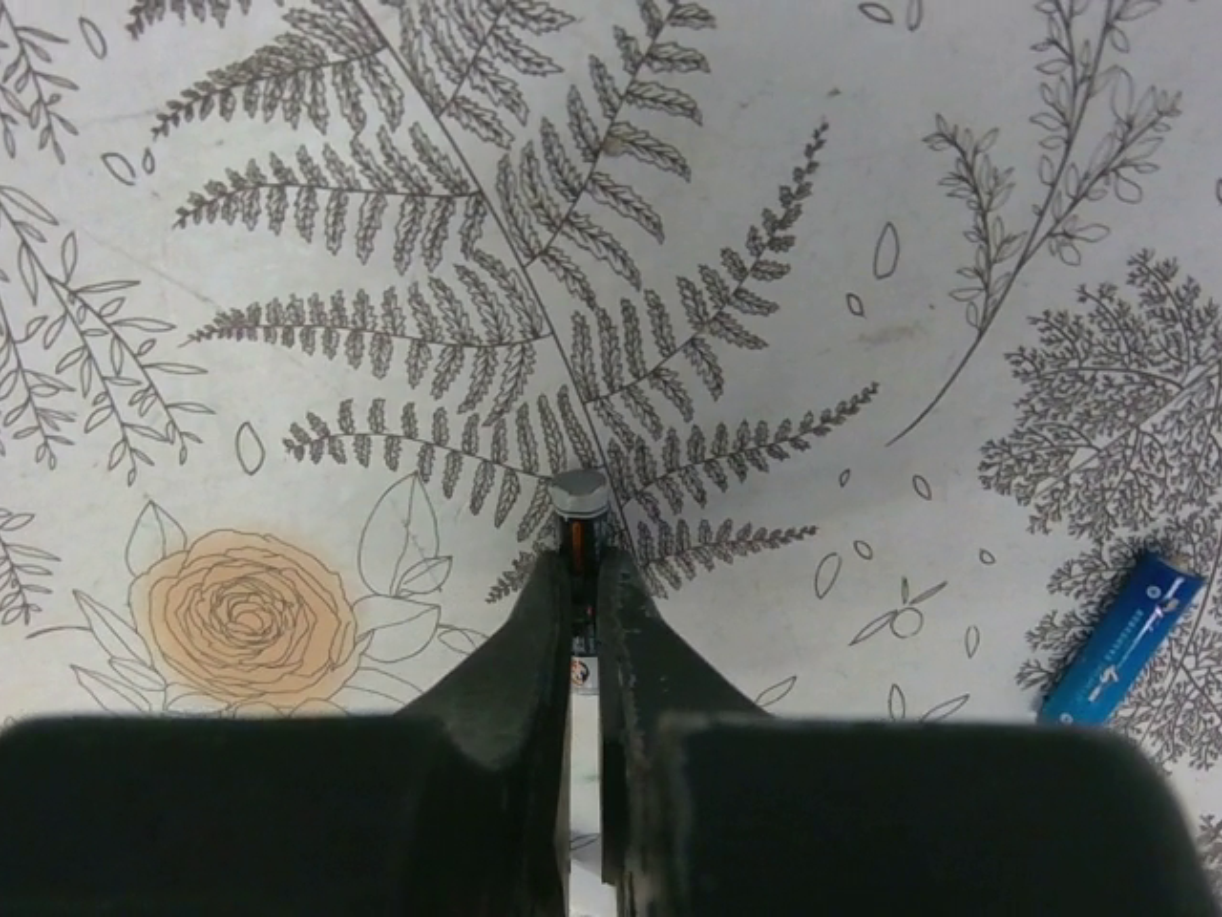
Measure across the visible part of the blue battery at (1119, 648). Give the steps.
Physical size ≈ 1.1 cm
Endpoints: (1094, 631), (1145, 665)
Size in pixels = √((1145 − 1094)² + (665 − 631)²) = 61 px
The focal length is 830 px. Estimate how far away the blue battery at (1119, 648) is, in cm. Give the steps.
Depth = focal length × physical size / size in pixels = 830 × 1.1 / 61 = 15.0 cm
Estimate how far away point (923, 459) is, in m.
0.15
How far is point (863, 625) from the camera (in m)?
0.16
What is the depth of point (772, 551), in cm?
15.3
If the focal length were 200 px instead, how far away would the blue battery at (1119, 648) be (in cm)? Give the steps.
Depth = focal length × physical size / size in pixels = 200 × 1.1 / 61 = 3.6 cm
